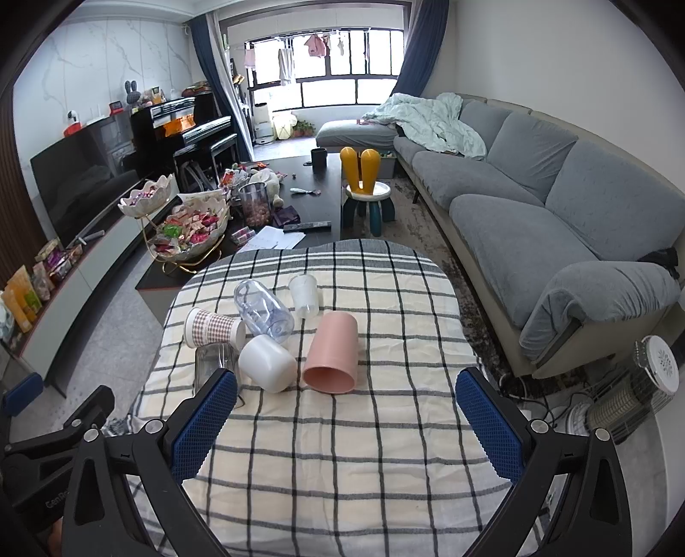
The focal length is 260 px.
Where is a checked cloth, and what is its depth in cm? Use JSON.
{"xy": [381, 468], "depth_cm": 27.6}
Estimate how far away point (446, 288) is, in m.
0.497
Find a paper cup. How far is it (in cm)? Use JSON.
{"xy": [205, 327], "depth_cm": 37.2}
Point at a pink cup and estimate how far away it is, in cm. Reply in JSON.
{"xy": [326, 360], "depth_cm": 32.0}
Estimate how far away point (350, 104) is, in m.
3.729
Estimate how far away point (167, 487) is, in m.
0.039
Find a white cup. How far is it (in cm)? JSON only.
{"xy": [265, 360], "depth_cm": 33.3}
